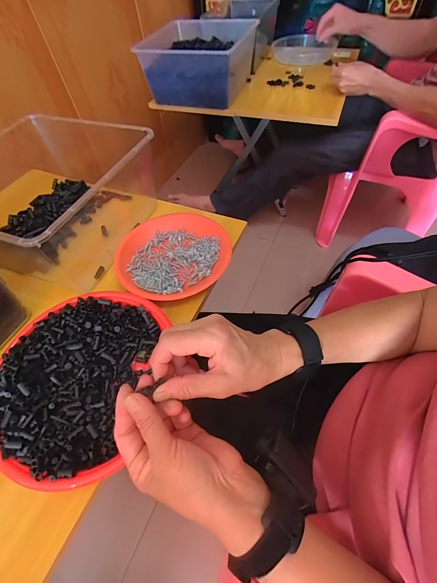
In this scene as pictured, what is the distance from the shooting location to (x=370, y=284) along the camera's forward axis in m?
0.439

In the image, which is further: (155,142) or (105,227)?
(155,142)

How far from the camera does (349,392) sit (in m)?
0.329

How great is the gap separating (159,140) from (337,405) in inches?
60.55

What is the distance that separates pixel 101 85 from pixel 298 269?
39.43 inches

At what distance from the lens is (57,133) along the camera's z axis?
22.18 inches

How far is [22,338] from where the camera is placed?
0.372m

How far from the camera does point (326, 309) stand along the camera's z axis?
516 mm

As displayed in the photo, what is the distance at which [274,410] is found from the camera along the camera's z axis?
0.444 metres

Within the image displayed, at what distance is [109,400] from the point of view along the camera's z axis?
1.086 ft

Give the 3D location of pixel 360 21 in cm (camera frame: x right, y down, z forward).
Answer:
(46.1, -87.5, 87.3)

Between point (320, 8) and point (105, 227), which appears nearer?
point (105, 227)

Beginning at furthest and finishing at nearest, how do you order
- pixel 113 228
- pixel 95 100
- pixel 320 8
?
pixel 320 8, pixel 95 100, pixel 113 228

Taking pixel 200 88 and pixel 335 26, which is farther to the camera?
pixel 335 26

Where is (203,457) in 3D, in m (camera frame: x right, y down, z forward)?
(-0.012, 0.132, 0.215)

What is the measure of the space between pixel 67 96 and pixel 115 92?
0.231 m

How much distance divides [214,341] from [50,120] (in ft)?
1.942

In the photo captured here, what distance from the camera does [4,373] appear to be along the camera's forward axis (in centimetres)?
33.7

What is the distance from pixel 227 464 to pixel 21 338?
1.075ft

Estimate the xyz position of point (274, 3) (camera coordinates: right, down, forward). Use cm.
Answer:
(20.8, -106.9, 99.9)

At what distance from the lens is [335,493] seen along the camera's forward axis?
300mm

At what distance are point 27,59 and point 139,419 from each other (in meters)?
1.021

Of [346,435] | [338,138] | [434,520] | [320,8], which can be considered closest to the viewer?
[434,520]
